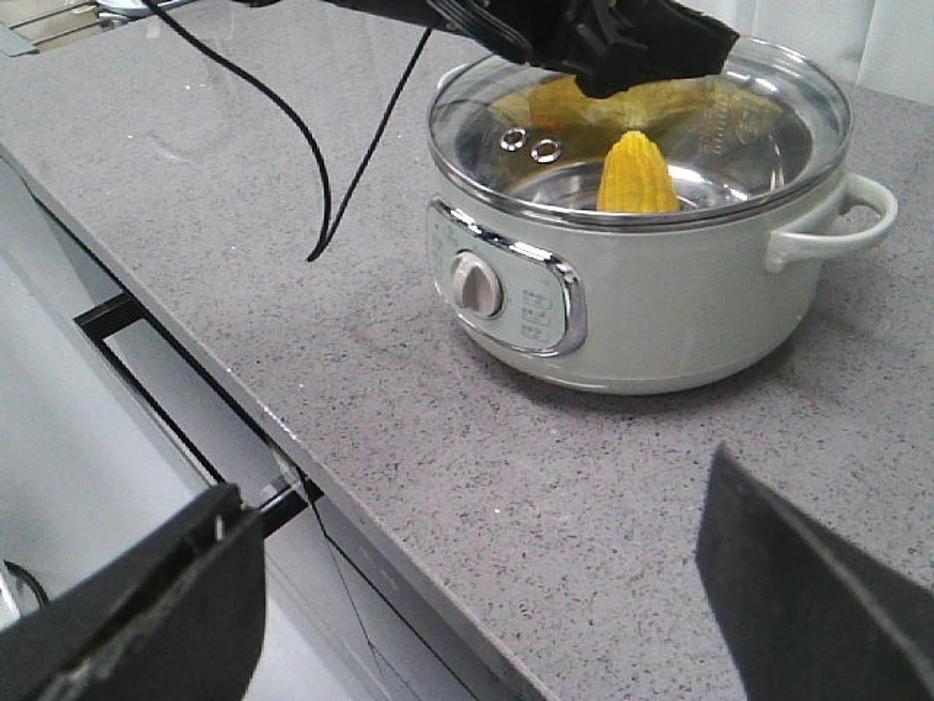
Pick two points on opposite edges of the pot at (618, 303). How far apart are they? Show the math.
Real size ~ 24.2 cm
Edges: (428, 236), (895, 201)
Size in the image = sqrt((895 - 428)**2 + (236 - 201)**2) = 468 px
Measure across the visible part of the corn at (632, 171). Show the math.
Real size ~ 4.1 cm
Edges: (603, 171), (667, 171)
Size in the image = 667 - 603 = 64 px
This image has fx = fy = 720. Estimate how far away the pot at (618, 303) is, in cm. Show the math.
Depth = focal length * real size / size in the image = 720 * 24.2 / 468 = 37.2 cm
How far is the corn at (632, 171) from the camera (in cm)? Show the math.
Depth = focal length * real size / size in the image = 720 * 4.1 / 64 = 46.1 cm
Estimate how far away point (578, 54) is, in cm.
34.9
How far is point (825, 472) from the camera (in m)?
0.390
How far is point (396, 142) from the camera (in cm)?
71.0
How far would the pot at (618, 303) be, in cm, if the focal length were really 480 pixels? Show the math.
Depth = focal length * real size / size in the image = 480 * 24.2 / 468 = 24.8 cm
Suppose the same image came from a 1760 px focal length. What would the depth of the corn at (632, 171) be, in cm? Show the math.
Depth = focal length * real size / size in the image = 1760 * 4.1 / 64 = 112.7 cm
